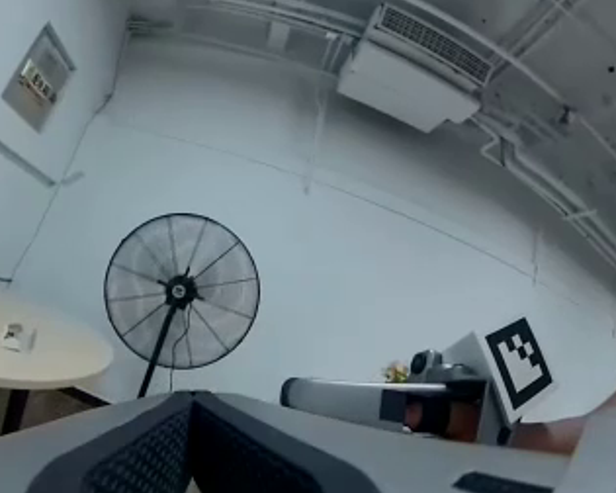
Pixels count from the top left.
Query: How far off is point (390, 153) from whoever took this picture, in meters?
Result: Estimated at 2.658 m.
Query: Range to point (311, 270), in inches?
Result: Roughly 89.3 in from the viewpoint.
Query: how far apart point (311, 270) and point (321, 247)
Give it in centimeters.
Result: Estimated: 19.4 cm.
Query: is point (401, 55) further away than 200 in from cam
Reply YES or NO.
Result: NO
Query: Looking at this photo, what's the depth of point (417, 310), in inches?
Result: It's 99.8 in away.
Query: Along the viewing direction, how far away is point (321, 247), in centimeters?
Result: Looks like 231.9 cm.
